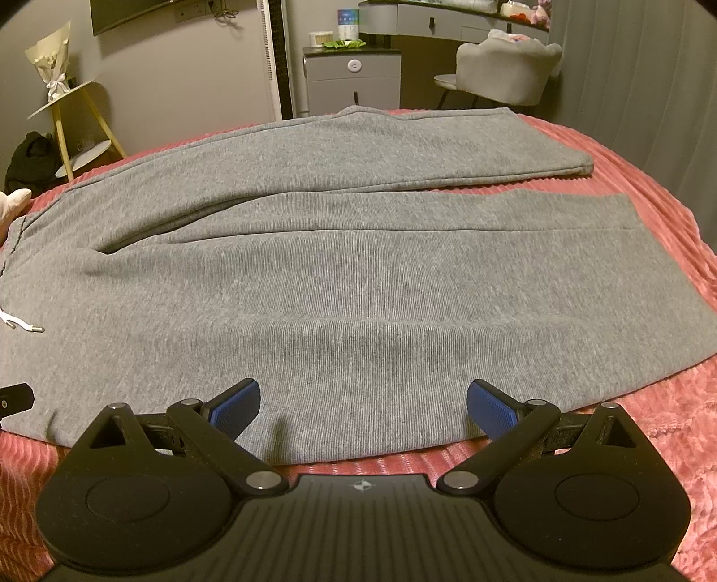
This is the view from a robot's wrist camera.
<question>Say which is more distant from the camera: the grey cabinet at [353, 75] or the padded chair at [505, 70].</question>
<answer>grey cabinet</answer>
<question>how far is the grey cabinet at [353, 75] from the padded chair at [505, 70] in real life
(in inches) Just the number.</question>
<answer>25.5</answer>
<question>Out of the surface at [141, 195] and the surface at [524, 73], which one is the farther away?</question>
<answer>surface at [524, 73]</answer>
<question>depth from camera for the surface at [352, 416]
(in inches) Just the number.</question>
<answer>6.8</answer>
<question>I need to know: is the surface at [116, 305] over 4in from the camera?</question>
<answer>yes</answer>
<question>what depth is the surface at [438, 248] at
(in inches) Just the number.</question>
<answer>10.3</answer>
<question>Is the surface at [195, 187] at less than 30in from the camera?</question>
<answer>yes</answer>
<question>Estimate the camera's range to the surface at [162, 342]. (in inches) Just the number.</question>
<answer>8.0</answer>
